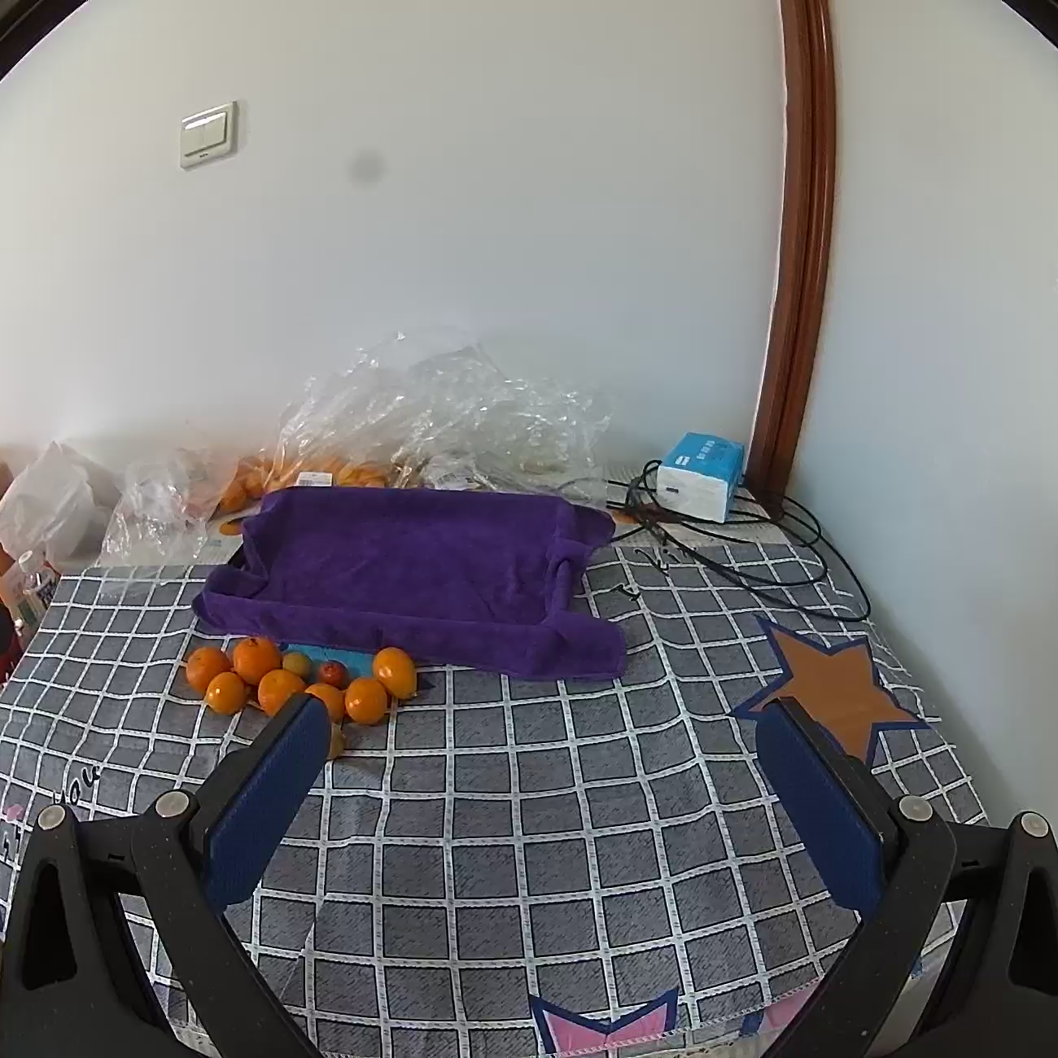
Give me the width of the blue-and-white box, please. About 0.096 meters.
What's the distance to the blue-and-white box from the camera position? About 0.559 meters.
